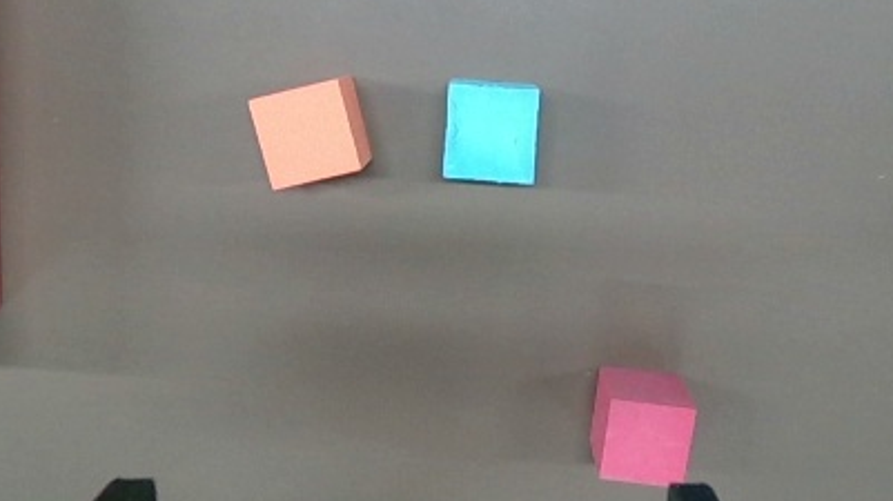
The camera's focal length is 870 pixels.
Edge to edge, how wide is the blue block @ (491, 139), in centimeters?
Roughly 5.7 cm.
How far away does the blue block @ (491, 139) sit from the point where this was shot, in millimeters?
Maybe 545 mm.
